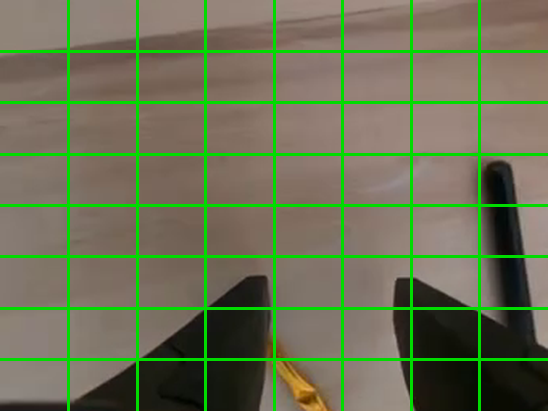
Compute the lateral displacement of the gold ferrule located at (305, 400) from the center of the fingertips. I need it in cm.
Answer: 0.6 centimeters to the left
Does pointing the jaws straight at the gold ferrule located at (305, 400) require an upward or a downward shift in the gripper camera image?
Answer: down
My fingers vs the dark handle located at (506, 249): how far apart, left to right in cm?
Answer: 3.9 centimeters to the right
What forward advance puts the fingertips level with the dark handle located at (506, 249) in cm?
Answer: about 0.9 centimeters
